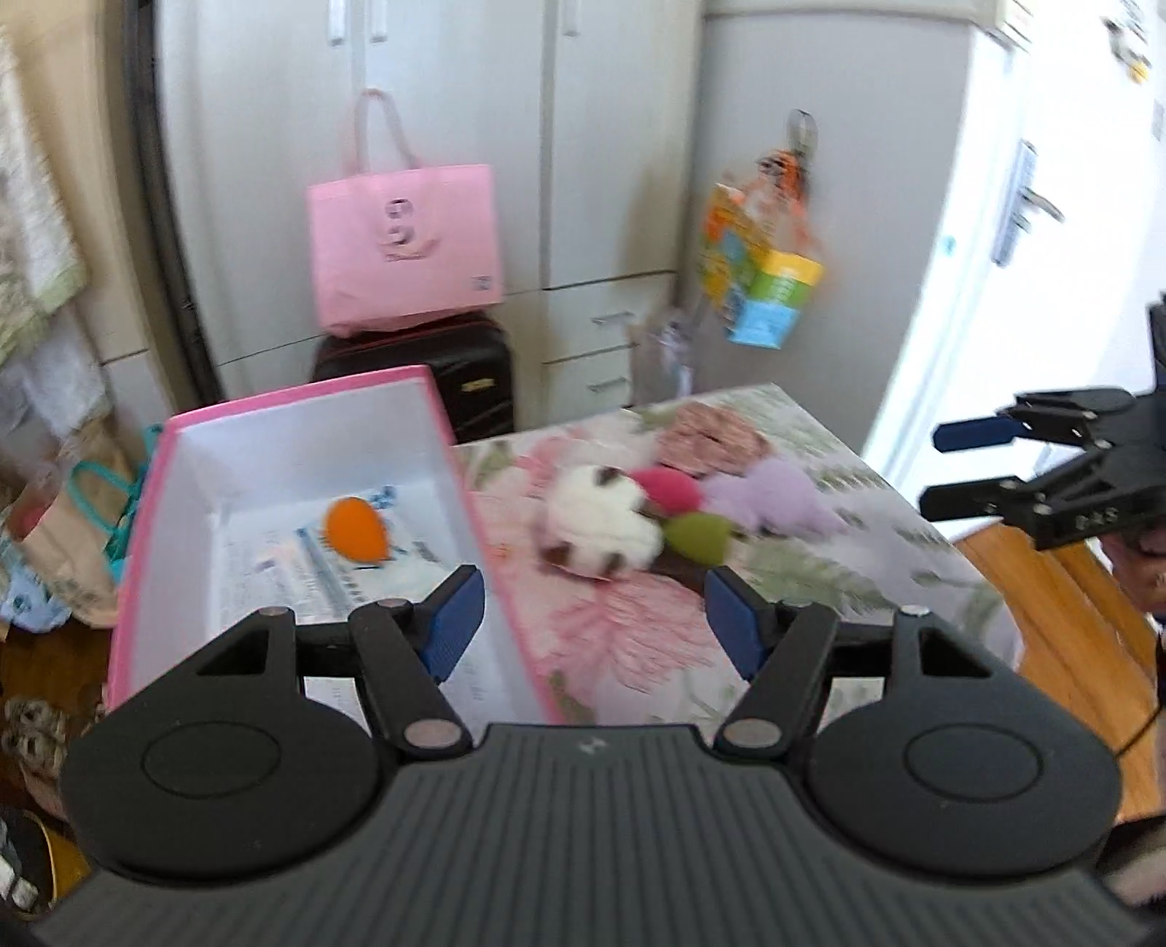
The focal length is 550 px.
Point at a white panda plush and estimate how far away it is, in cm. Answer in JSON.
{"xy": [597, 530], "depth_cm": 33.9}
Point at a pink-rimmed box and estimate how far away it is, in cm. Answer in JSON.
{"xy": [264, 462], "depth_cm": 36.3}
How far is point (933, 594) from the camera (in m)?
0.37
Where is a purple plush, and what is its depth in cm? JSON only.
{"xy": [775, 497], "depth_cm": 40.2}
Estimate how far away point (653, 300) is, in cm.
129.0
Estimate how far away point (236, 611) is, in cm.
31.4
